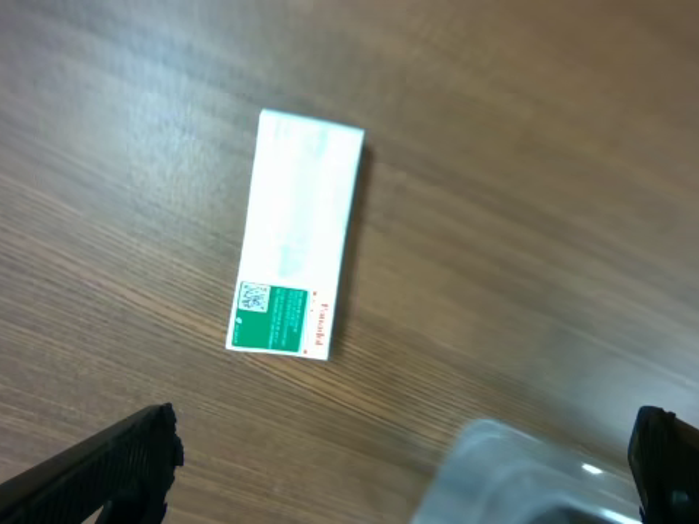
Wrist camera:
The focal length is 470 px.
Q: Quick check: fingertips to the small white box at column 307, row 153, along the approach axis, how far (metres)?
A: 0.165 m
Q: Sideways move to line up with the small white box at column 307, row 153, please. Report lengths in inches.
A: 2.0 in to the left
